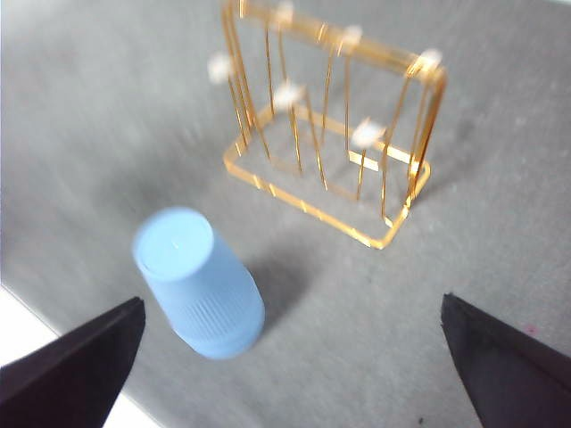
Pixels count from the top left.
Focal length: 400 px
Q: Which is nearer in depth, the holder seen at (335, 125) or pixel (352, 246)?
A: Between the holder seen at (335, 125) and pixel (352, 246), the lens is nearest to pixel (352, 246).
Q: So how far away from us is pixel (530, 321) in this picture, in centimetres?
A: From the viewpoint of this photo, pixel (530, 321) is 37.3 cm away.
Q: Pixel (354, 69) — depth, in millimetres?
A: Along the camera's viewing axis, pixel (354, 69) is 591 mm out.
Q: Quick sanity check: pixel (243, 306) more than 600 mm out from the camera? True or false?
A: false
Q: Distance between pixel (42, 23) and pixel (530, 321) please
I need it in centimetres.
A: Pixel (42, 23) and pixel (530, 321) are 89.4 cm apart.
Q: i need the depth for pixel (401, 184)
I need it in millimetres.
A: Seen from the camera, pixel (401, 184) lies at a depth of 471 mm.
